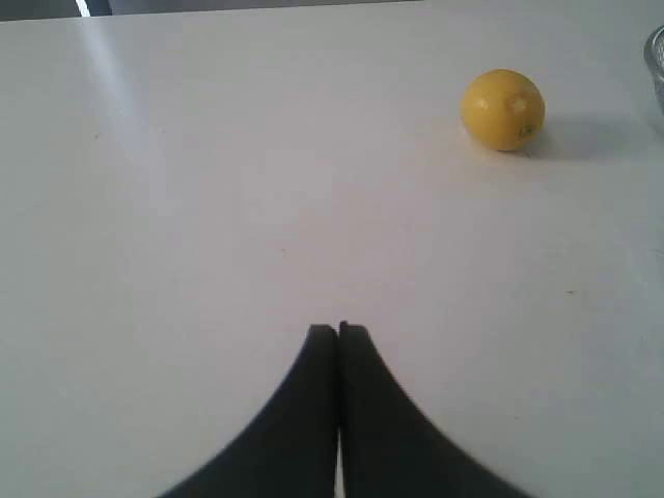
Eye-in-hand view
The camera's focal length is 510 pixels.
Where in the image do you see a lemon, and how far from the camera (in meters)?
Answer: [502, 109], 0.37 metres
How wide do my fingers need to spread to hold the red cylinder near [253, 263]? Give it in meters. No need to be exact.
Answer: I don't see a red cylinder.
